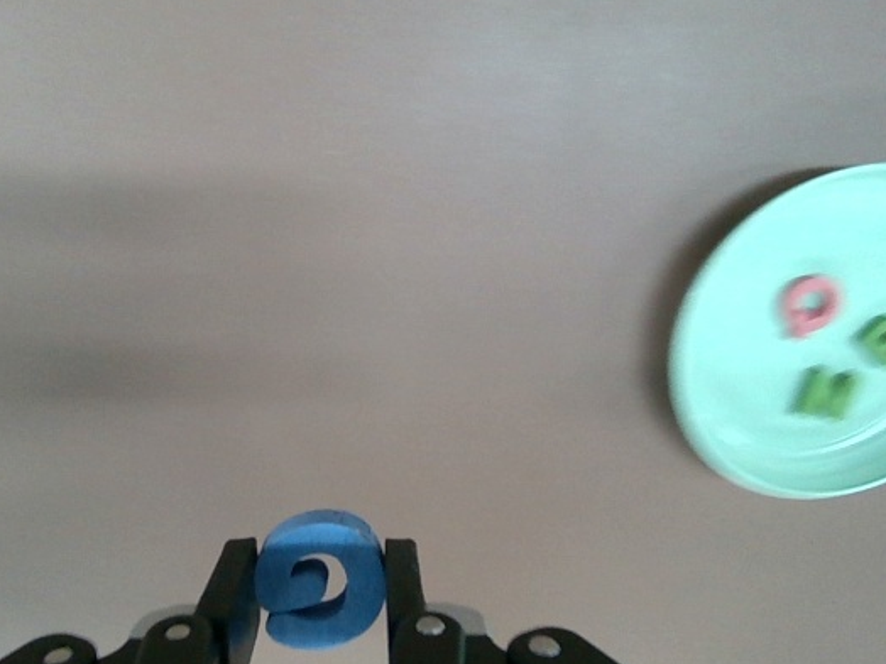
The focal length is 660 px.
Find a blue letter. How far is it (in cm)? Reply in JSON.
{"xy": [318, 576], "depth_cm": 14.7}
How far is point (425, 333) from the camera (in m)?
0.382
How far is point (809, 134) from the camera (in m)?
0.356
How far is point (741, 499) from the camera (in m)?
0.423
